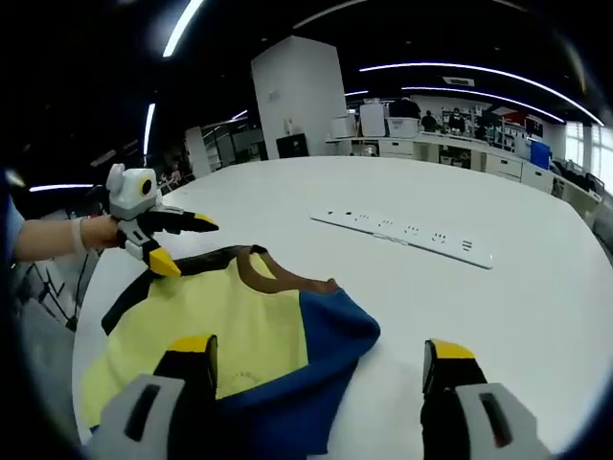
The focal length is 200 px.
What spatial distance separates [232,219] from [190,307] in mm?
271

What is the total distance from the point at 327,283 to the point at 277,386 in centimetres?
11.1

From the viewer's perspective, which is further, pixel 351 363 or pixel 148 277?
pixel 148 277

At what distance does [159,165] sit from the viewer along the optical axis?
12.504 ft

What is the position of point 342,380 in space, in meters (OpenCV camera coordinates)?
(0.018, 0.092, 0.114)

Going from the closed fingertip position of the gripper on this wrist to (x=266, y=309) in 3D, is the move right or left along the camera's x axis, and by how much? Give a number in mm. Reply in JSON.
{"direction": "left", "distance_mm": 56}

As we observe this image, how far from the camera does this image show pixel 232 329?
16.2 centimetres

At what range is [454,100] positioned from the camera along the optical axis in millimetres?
3574

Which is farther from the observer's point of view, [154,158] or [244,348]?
[154,158]

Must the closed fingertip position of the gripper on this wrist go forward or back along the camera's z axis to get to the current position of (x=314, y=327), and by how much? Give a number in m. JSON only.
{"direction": "forward", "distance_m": 0.020}

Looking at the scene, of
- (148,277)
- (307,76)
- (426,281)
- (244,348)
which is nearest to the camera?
(244,348)

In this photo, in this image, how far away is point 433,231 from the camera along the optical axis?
0.867 ft

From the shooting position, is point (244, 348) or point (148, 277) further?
point (148, 277)

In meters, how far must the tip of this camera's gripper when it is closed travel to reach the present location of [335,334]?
0.019

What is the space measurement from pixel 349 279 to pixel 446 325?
113 mm

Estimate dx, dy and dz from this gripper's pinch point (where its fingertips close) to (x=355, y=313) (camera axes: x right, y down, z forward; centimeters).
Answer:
(2.0, 0.0, 2.5)

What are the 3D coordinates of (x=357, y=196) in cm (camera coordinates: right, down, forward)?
(8.8, -10.2, 41.8)

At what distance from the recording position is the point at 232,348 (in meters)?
0.144

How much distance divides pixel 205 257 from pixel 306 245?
15.1 centimetres

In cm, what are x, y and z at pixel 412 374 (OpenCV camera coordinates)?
(7.0, 9.5, 11.4)

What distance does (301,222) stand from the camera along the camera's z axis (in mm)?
350

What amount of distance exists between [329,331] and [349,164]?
0.705 m

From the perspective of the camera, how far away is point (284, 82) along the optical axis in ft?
6.824

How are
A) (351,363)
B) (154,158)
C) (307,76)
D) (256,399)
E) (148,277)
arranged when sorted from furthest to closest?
(154,158) → (307,76) → (148,277) → (351,363) → (256,399)

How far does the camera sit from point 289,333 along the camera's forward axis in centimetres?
14.9

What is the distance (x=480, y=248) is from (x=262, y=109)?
127.08 inches

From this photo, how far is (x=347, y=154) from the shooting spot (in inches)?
102.63
